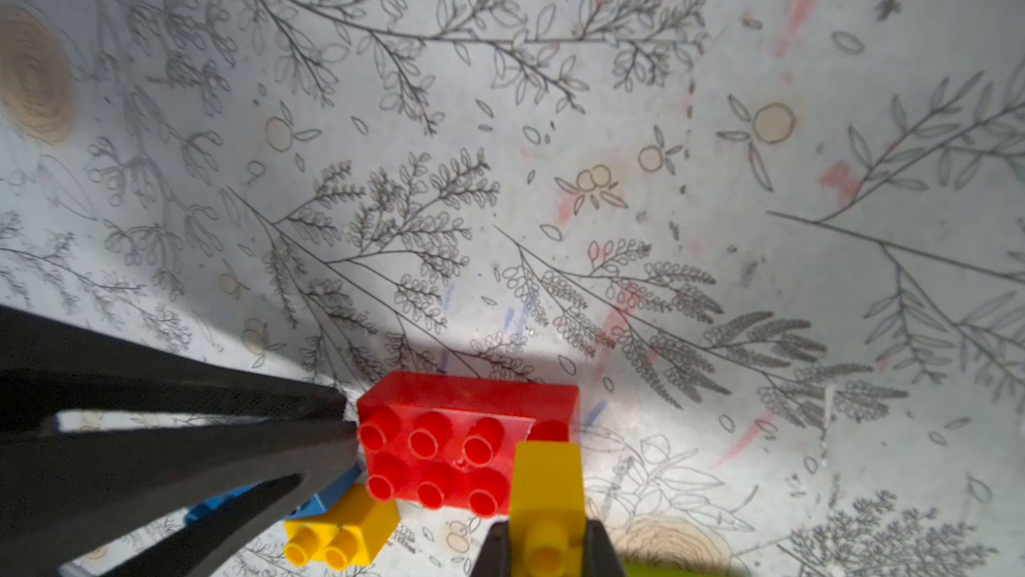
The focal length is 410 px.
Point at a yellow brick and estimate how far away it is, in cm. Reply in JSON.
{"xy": [344, 536], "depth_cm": 13.7}
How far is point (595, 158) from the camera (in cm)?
10.5
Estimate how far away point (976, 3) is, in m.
0.081
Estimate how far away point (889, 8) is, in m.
0.084
